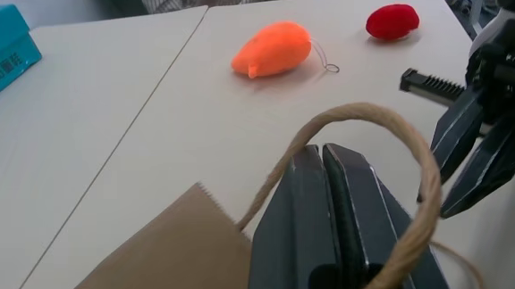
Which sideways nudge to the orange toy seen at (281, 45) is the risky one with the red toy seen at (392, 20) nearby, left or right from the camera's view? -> right
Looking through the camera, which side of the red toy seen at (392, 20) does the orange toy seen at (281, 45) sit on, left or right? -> left
